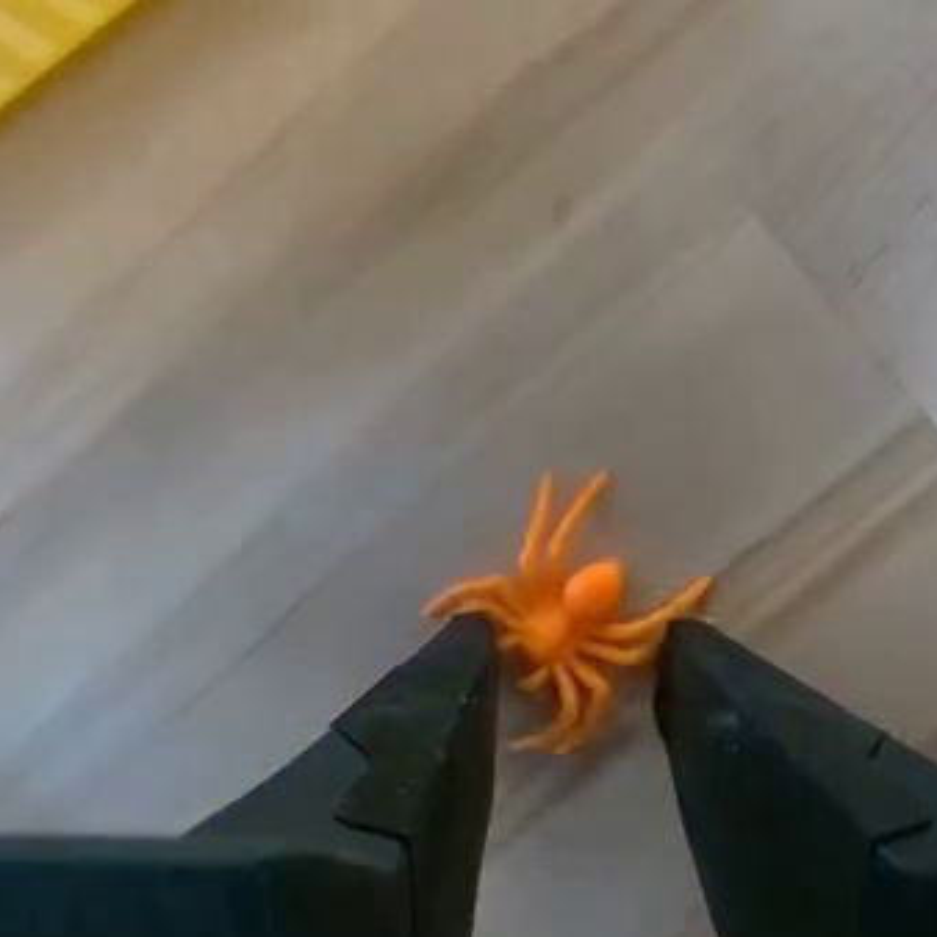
Up/down (gripper camera) from the gripper axis to the orange spider: up
left/right shift for the orange spider: left: 0.6 centimetres
